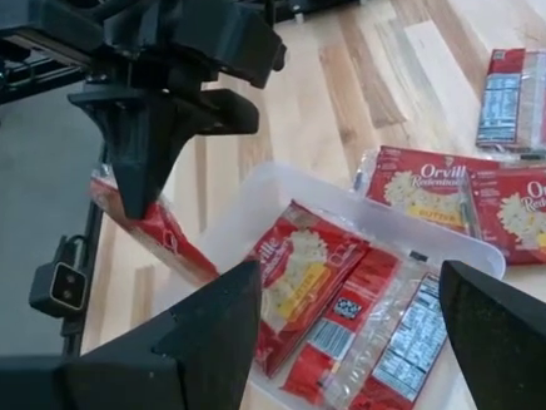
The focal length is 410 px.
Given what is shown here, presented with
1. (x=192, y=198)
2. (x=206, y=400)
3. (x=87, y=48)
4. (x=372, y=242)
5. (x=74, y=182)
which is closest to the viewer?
(x=206, y=400)

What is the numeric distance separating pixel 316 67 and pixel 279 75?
0.181 feet

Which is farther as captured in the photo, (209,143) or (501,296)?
(209,143)

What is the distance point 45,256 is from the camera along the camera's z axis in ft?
5.818

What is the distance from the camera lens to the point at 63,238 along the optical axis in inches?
19.14

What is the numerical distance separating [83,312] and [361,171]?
340 mm

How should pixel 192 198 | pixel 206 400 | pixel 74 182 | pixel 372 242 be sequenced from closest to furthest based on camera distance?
pixel 206 400 → pixel 372 242 → pixel 192 198 → pixel 74 182

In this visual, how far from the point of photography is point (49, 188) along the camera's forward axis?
79.66 inches

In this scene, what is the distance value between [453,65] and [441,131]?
0.394 ft

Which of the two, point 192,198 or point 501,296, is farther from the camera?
point 192,198

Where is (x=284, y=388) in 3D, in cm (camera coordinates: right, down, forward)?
(1.1, 15.2, 33.6)

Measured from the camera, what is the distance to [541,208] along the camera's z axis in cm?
35.6

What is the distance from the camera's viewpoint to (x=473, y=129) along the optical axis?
1.489 ft

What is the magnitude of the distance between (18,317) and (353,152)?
5.313 ft

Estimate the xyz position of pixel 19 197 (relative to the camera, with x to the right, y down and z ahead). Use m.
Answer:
(-1.188, -0.035, 2.050)

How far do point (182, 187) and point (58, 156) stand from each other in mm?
1891

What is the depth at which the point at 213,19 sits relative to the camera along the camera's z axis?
0.237 metres

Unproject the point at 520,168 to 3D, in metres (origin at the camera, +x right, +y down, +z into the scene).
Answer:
(0.249, -0.037, 0.385)

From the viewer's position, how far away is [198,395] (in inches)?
2.55

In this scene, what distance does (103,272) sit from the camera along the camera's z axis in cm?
48.4

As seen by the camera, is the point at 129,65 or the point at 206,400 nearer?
the point at 206,400

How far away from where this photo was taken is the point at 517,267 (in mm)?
353

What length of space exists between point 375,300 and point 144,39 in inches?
10.64
